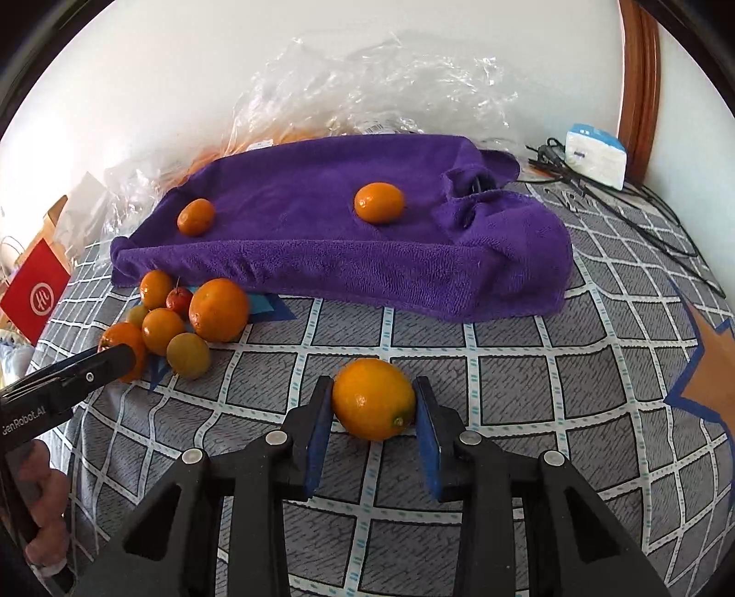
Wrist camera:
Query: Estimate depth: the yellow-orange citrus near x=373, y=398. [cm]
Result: 10 cm.
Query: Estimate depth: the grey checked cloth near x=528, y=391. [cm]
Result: 11 cm.
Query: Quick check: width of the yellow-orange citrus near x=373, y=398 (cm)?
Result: 3 cm.
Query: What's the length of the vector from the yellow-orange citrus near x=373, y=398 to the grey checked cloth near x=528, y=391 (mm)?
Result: 75 mm.
